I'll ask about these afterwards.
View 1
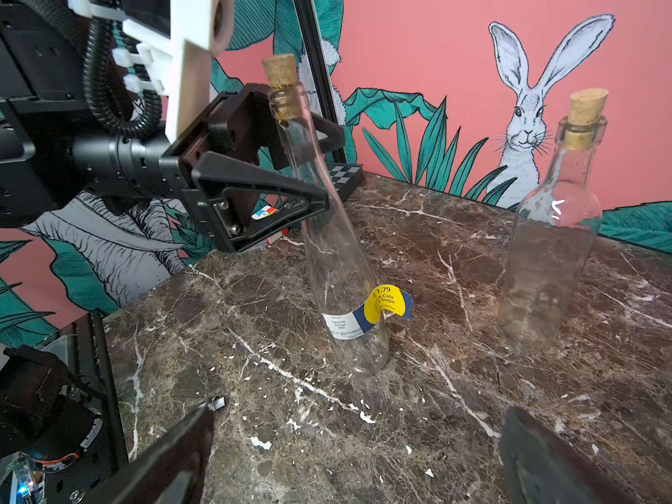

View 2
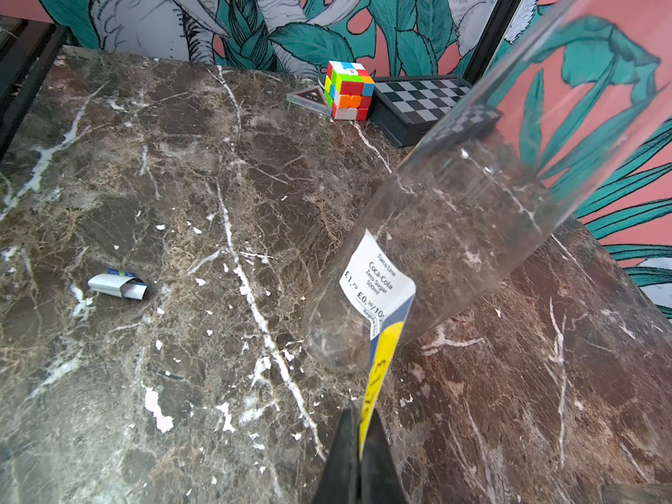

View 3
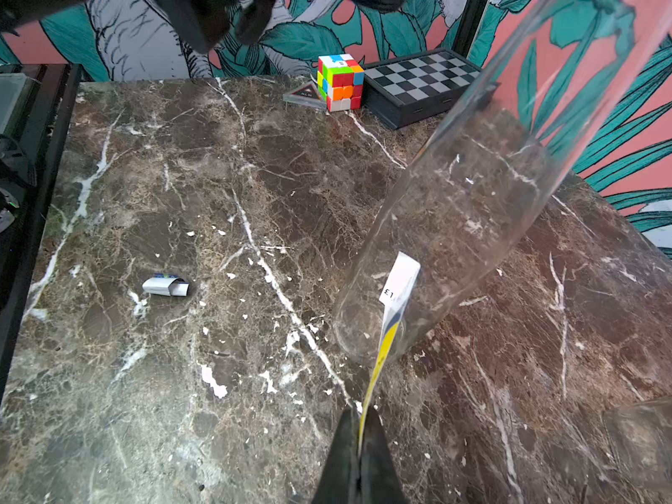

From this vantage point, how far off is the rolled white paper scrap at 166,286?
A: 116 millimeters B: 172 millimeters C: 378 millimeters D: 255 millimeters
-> D
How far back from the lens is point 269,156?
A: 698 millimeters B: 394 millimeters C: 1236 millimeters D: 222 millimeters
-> B
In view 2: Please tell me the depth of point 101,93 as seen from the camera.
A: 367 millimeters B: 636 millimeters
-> A
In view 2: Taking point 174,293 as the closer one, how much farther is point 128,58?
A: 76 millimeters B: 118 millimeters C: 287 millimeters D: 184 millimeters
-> D
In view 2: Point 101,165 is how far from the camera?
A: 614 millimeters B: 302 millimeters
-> B
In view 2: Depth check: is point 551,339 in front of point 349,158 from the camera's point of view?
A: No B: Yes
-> B
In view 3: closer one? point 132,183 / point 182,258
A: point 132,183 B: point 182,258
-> B
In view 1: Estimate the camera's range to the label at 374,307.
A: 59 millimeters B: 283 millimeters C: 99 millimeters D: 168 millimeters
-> B
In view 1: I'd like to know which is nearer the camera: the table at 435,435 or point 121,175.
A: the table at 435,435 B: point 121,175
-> B
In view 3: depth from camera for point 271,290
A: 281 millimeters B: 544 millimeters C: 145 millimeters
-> A
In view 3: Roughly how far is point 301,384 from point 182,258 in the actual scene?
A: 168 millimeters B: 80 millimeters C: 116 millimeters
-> A
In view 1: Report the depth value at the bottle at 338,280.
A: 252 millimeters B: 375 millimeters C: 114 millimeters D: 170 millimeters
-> A
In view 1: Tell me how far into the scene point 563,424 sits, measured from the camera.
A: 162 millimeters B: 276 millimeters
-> B
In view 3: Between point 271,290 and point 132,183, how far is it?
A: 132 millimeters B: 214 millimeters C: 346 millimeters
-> B
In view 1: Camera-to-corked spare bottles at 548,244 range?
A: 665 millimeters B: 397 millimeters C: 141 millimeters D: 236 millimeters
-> D
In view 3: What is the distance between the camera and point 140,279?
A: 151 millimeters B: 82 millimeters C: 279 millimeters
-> C
